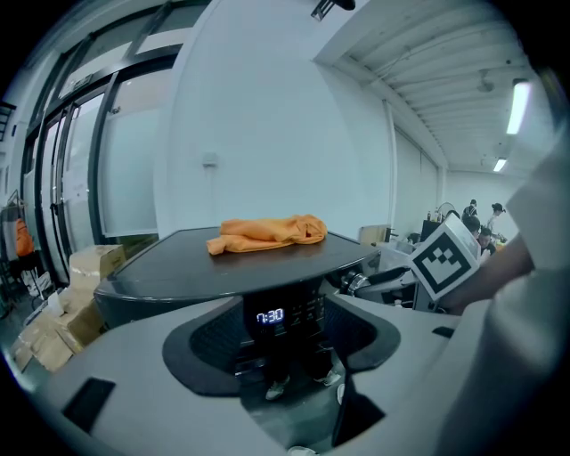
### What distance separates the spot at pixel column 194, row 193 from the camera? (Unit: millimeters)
Approximately 750 millimeters.

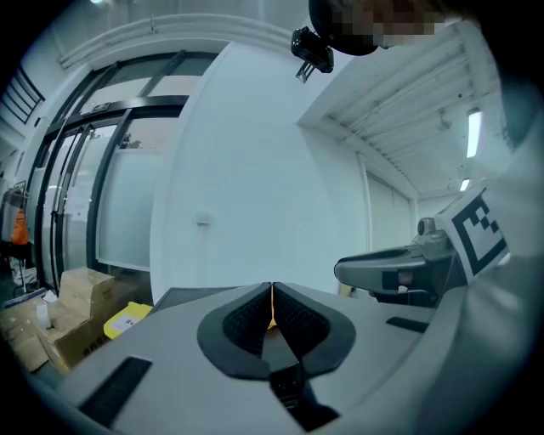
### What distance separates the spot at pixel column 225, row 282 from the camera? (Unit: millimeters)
Approximately 867 millimeters.

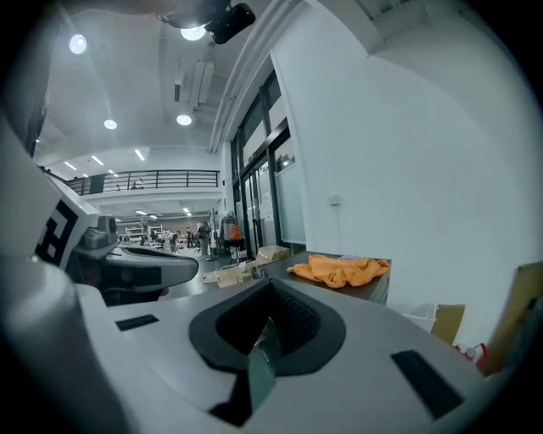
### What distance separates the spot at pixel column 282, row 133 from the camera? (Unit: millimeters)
Approximately 1916 millimeters.

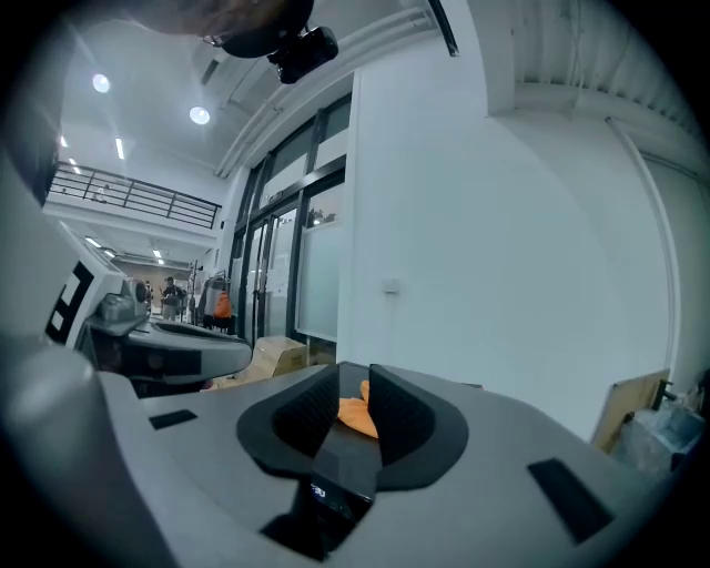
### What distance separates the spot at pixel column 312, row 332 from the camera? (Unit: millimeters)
Approximately 1792 millimeters.

